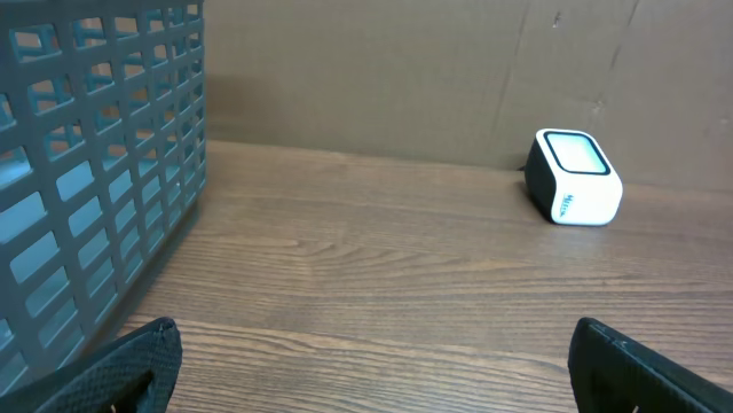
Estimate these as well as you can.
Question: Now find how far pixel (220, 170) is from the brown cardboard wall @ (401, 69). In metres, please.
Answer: Roughly 0.307m in a straight line.

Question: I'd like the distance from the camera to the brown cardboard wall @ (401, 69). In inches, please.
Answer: Roughly 22.0in from the viewpoint.

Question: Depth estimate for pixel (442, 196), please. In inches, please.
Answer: 20.5in from the camera.

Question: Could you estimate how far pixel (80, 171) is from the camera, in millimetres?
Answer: Somewhere near 221mm.

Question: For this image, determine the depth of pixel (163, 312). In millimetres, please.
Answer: Pixel (163, 312) sits about 309mm away.

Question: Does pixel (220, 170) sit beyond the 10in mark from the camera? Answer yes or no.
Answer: yes

